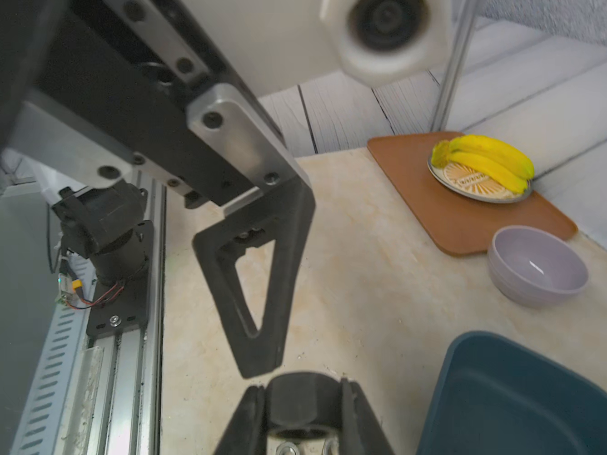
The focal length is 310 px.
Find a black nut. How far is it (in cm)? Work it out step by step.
Location: (304, 395)
Edges: (266, 405), (340, 405)
Apparent size = 340 − 266 = 74 px
True size ≈ 1.9 cm
Distance from the camera = focal length × true size / apparent size = 310 × 1.9 / 74 = 8.0 cm
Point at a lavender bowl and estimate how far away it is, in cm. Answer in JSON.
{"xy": [537, 269], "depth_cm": 44.8}
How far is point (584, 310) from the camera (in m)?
0.412
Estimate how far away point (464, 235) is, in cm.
50.5
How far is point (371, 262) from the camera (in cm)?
47.0
